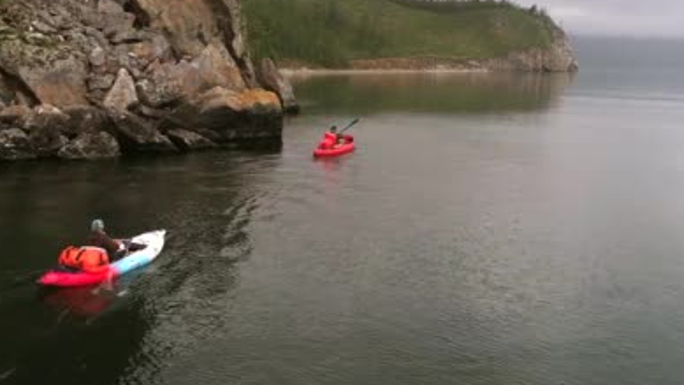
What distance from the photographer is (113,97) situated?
66.2 meters

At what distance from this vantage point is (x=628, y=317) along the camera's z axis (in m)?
32.1

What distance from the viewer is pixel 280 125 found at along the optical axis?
255ft

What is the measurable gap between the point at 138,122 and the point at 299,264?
34.2 m

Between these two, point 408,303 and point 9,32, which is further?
point 9,32

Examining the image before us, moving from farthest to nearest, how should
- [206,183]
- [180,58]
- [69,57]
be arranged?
[180,58]
[69,57]
[206,183]

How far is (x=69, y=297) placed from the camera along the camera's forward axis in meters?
31.0

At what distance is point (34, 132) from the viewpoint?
5939 cm

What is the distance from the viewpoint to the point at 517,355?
27557 millimetres

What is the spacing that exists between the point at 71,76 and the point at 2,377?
45.2 m

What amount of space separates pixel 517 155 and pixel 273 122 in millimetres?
24599

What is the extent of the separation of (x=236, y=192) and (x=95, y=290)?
21.0m

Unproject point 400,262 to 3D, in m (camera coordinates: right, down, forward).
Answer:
(2.90, 3.53, 38.19)

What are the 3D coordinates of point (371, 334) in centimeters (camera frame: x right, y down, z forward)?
(114, 545, 2904)

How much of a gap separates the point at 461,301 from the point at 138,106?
145 ft

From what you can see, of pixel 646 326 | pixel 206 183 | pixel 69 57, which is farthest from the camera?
pixel 69 57

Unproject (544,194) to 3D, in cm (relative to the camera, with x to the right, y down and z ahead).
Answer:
(1499, 15, 5697)

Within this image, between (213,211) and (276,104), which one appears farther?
(276,104)

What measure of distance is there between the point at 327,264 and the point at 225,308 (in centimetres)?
754

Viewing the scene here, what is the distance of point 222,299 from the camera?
1258 inches

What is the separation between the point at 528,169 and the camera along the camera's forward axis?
67.8 meters

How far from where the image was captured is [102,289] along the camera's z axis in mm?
32255

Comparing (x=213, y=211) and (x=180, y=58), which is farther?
(x=180, y=58)
